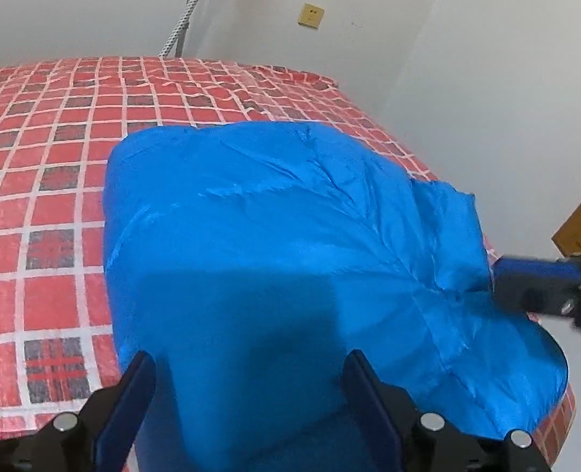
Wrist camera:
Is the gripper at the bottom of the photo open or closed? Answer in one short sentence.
The gripper is open.
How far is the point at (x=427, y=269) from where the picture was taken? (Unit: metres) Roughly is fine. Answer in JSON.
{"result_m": 0.19}
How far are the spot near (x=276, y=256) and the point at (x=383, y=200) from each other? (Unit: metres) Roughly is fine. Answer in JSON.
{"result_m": 0.09}
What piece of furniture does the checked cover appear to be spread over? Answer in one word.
Bed
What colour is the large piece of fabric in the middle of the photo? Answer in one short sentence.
The fabric is bright blue.
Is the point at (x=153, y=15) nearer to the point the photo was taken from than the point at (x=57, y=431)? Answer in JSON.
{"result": false}
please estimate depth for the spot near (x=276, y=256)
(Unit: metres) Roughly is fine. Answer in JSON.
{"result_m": 0.15}
